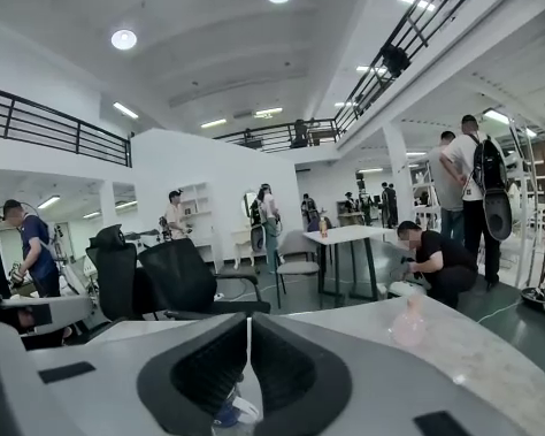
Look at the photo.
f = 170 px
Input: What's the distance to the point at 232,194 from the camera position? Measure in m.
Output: 3.53
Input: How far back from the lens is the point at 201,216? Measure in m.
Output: 3.50
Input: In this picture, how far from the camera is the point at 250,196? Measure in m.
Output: 3.56
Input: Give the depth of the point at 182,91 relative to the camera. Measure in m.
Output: 5.15
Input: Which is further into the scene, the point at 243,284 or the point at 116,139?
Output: point at 116,139
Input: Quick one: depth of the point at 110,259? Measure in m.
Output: 0.85
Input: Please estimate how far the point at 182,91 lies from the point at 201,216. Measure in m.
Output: 5.22
